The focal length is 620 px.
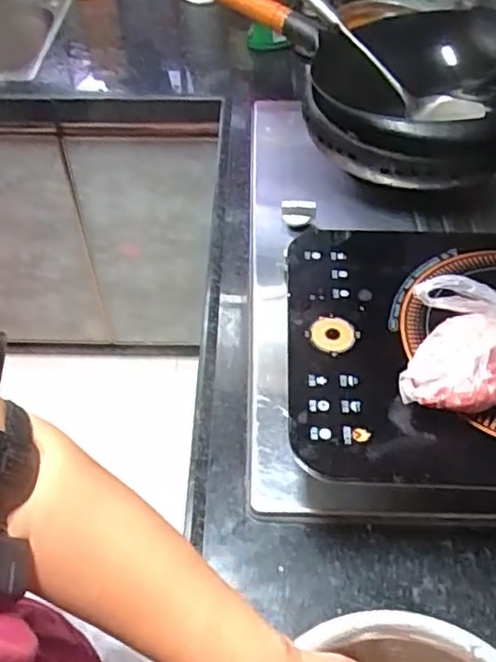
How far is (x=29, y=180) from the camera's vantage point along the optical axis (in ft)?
4.007

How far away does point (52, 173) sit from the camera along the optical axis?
1.207m

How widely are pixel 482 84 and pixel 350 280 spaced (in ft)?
1.312

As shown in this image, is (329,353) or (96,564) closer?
(96,564)

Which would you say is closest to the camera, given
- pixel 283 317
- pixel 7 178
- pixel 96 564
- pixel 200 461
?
pixel 96 564

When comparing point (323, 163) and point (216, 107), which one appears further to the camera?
point (323, 163)

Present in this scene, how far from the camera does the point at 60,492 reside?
1.220 feet

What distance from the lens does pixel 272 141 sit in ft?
4.585

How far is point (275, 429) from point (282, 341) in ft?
3.515

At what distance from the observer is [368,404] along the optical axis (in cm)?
52.9

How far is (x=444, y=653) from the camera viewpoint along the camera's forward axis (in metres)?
0.456

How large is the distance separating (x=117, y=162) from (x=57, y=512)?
3.044 feet

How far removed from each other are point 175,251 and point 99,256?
181 millimetres

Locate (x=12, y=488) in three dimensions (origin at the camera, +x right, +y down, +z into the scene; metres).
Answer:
(-0.131, 0.087, 0.345)

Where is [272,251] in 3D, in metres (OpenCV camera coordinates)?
(0.066, -0.213, 1.656)

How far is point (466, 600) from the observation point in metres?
0.533

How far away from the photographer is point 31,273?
1.417 meters

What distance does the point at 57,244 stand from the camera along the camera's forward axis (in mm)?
1360

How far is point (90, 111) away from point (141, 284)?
0.446 meters

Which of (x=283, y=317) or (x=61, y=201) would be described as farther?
(x=283, y=317)

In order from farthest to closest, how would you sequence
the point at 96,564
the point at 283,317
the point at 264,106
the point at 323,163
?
1. the point at 283,317
2. the point at 323,163
3. the point at 264,106
4. the point at 96,564

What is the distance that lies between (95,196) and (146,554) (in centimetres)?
100.5

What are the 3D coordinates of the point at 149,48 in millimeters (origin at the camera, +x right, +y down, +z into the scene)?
(-234, -670, 1447)
